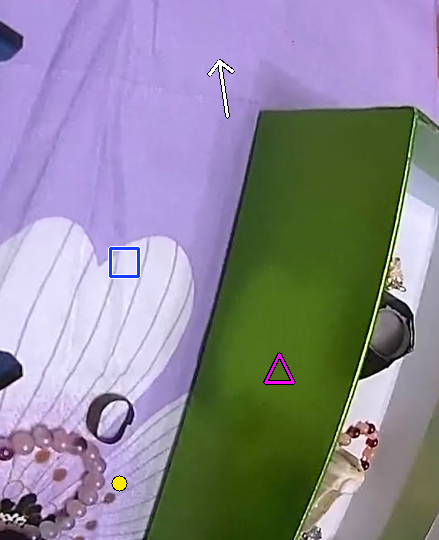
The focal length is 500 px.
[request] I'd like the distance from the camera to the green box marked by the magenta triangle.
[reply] Roughly 18.0 centimeters from the viewpoint.
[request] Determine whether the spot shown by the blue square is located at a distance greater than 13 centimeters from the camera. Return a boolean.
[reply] True
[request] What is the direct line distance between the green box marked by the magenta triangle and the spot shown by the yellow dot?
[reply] I get 8.6 centimeters.
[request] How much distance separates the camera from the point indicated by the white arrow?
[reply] 18.4 centimeters, roughly.
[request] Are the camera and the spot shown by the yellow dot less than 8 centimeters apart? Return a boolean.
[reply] False
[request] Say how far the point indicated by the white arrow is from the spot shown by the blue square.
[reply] About 8.6 centimeters apart.
